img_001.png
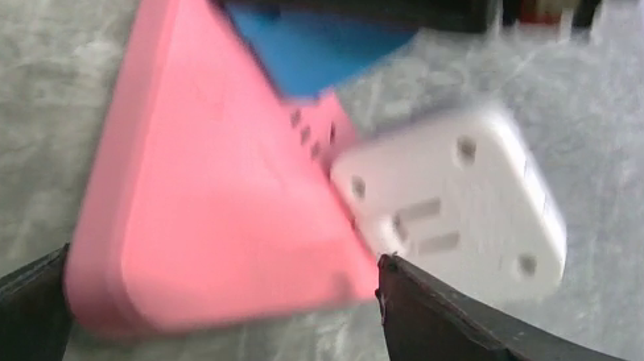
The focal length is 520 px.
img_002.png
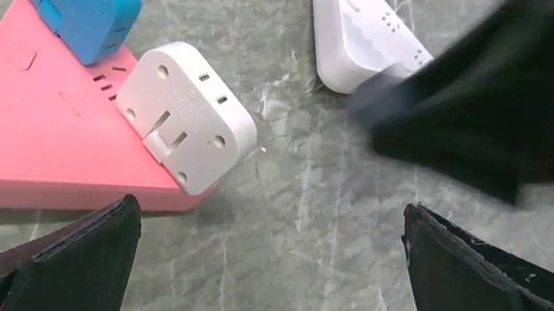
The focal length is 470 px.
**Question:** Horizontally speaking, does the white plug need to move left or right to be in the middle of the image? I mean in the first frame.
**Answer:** Left

